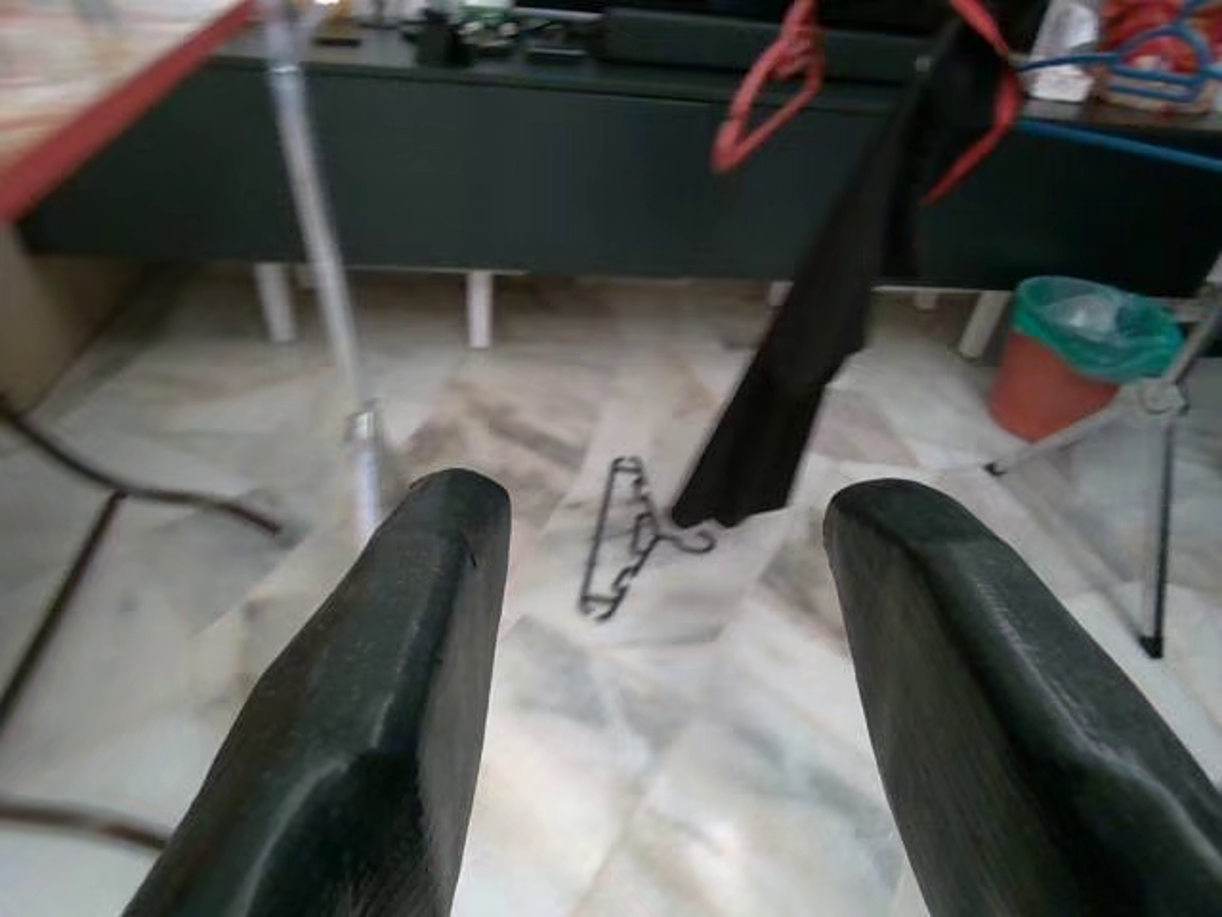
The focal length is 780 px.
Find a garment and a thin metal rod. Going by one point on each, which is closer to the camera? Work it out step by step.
Garment: pixel (745, 472), depth: about 101.8 cm
Thin metal rod: pixel (142, 835), depth: about 71.5 cm
Depths: 71.5 < 101.8
Closer to the camera: thin metal rod
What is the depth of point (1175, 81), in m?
1.447
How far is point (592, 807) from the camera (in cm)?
84.4
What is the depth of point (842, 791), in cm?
88.6
